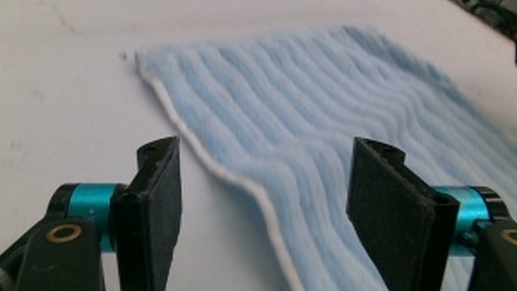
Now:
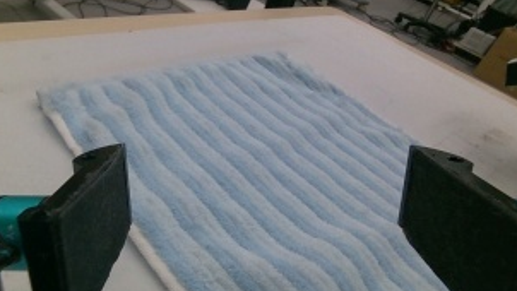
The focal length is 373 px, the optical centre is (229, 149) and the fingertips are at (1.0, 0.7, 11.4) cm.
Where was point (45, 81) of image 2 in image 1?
[124, 29]
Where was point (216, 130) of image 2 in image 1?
[321, 115]
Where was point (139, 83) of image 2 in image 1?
[235, 53]
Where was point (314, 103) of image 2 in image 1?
[408, 87]
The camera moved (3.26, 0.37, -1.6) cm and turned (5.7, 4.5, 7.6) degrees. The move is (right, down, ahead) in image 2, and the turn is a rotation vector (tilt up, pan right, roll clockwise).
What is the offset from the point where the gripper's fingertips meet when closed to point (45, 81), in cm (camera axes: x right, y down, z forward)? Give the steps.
Match in image 1: (124, 29)
Lens distortion: small
Without the rotation = (124, 29) rotated by (-5.7, -4.5, -7.6) degrees = (82, 83)
Shift in x = 82 - 45 = 37 px
Pixels from centre = 82 - 229 = -147 px
Depth = (focal length * move right - pixels from centre * move ahead) / shift = (373 * 3.26 - (-147) * (-1.6)) / 37 = (1215.98 - 235.2) / 37 = 980.78 / 37 = 26.5 cm
Right of the camera = (x - centre x) * depth / focal length = (45 - 229) * 26.5 / 373 = -13.1 cm
Down from the camera = (y - centre y) * depth / focal length = (81 - 149) * 26.5 / 373 = -4.8 cm
Offset = (right, down, depth) - fingertips = (-13.1, -4.8, 26.5) - (1.0, 0.7, 11.4) = (-14.1, -5.5, 15.1) cm
Between the fingers? no
